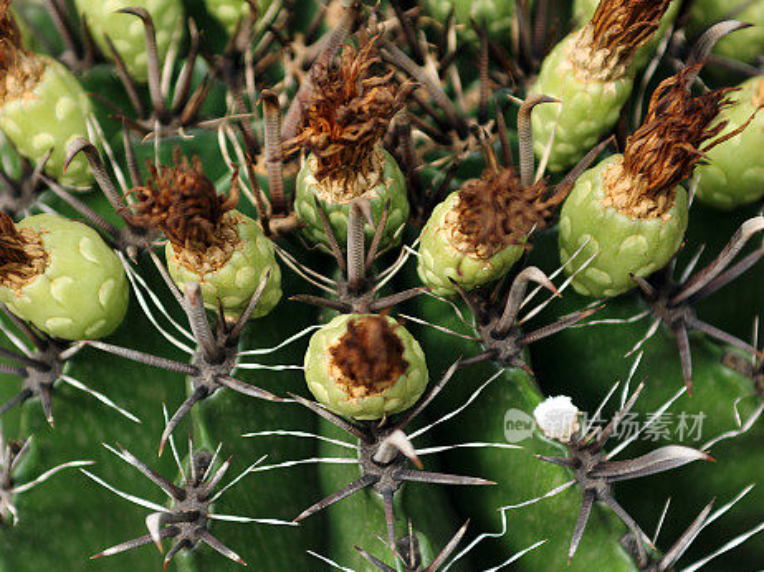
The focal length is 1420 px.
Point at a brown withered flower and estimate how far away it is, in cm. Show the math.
Location: (349, 113)
Opposite edges: (324, 181), (376, 37)
Apparent span = sqrt((376 - 324)^2 + (181 - 37)^2) = 153 px
Real span: about 3.1 cm
Distance = focal length * real span / apparent span = 1420 * 3.1 / 153 = 28.8 cm
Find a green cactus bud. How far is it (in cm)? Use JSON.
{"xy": [42, 266], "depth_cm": 30.7}
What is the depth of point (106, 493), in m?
0.345
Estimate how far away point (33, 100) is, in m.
0.334
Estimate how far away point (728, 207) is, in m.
0.353
